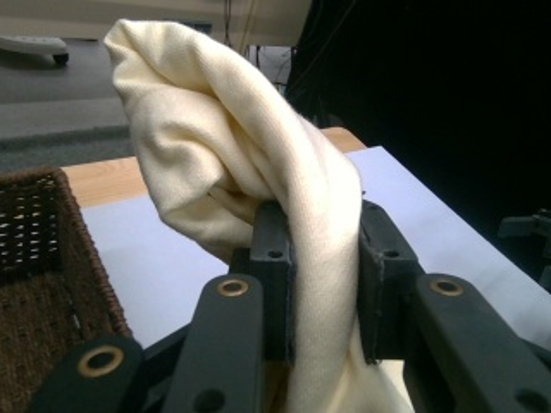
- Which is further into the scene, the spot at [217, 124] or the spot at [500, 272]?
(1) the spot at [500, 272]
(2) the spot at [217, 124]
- 1
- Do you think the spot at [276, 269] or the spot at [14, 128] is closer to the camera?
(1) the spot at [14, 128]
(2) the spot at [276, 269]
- 2
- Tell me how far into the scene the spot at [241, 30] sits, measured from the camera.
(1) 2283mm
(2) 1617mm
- 2
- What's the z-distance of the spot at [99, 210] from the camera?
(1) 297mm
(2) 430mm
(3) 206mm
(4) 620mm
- 2
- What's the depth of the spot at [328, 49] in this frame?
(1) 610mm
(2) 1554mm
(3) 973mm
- 2
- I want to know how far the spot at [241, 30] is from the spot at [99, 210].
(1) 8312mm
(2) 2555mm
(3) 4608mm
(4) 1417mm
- 4
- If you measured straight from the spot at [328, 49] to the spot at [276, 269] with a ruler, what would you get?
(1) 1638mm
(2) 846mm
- 1
